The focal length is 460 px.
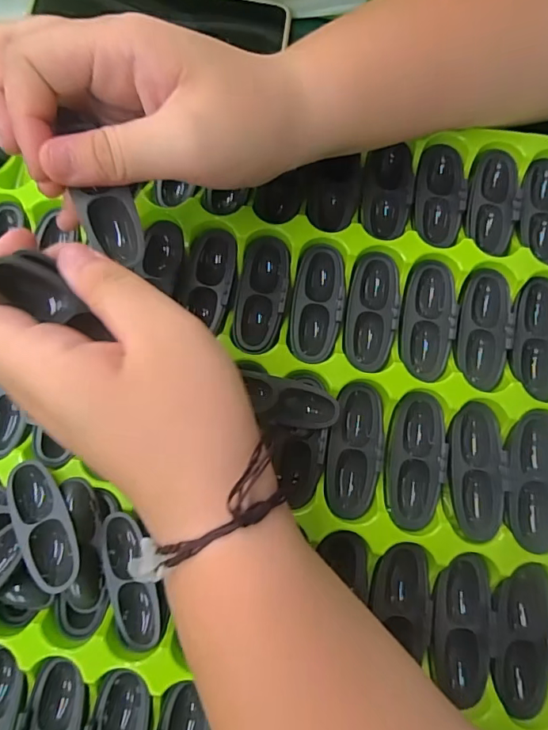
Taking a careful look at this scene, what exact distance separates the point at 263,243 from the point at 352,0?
0.175 meters

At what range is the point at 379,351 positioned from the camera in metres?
0.255

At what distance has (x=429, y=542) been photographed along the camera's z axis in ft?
0.753

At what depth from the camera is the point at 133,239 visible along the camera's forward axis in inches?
7.49

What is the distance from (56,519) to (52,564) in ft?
0.062

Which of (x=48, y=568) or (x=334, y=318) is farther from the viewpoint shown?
(x=334, y=318)

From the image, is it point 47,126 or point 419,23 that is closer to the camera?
point 47,126

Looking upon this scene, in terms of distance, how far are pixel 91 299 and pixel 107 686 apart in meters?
0.186

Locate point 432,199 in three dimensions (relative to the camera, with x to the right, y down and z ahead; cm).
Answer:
(9.4, -9.8, 27.0)

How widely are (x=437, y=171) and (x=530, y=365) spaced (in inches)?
4.96

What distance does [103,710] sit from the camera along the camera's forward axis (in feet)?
0.723

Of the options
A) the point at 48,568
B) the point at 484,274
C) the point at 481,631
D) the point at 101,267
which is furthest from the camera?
the point at 484,274

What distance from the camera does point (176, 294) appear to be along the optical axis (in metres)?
0.254

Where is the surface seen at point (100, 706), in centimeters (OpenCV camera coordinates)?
(-8.1, 15.9, 22.0)

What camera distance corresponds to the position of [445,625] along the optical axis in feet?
0.763

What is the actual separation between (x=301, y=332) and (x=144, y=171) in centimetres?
11.7

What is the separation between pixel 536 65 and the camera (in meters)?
0.235

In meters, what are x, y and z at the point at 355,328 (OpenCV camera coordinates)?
(0.045, -0.020, 0.257)

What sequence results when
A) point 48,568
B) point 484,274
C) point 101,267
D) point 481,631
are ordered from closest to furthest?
point 101,267, point 48,568, point 481,631, point 484,274

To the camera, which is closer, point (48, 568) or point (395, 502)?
point (48, 568)

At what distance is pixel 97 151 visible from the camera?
0.175 meters

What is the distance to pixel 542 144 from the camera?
0.265 m
